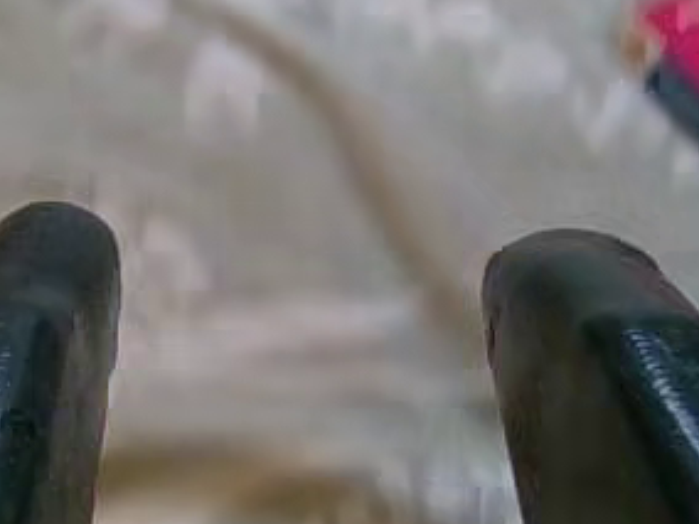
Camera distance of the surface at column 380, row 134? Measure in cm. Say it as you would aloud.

Twenty-six centimetres.

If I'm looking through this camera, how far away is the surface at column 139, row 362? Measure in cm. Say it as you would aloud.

Twenty-two centimetres.

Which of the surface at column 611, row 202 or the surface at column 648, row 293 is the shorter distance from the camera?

The surface at column 648, row 293.

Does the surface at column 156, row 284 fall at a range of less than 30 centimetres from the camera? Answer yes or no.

Yes.

